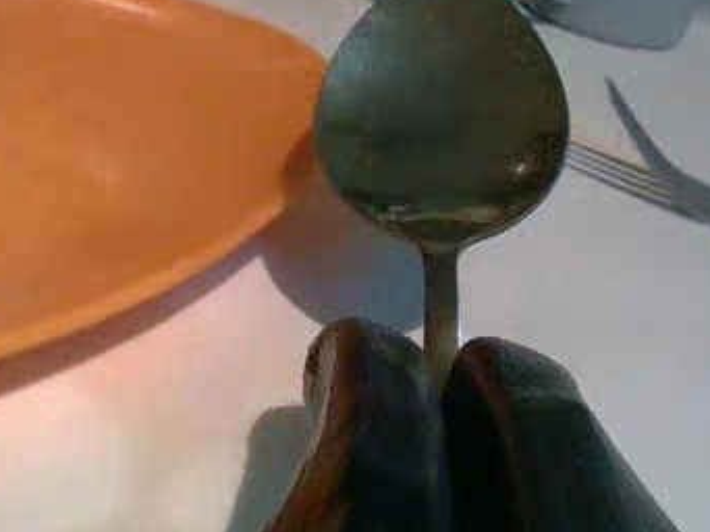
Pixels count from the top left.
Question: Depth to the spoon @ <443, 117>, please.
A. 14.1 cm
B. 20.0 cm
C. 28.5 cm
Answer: A

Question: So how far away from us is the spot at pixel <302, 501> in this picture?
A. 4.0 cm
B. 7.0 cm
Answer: B

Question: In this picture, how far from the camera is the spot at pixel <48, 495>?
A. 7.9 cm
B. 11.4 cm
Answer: B

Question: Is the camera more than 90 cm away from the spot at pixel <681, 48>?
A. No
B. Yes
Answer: A

